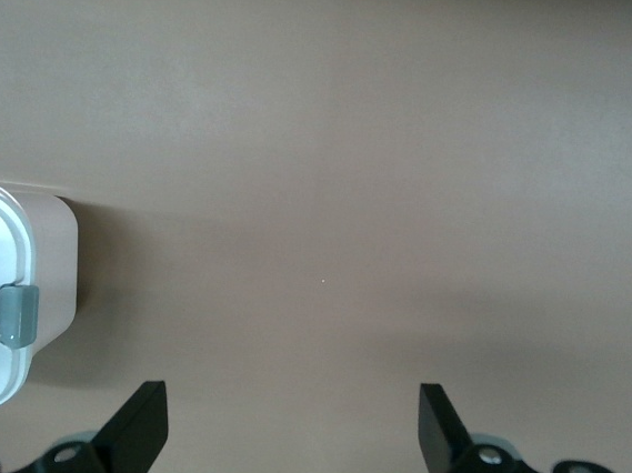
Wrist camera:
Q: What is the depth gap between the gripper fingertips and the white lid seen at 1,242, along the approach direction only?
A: Roughly 26.5 cm
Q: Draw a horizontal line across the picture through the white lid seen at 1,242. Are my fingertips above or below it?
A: Below
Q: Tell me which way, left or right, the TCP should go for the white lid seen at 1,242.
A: Left
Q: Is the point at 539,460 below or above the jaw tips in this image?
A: Below
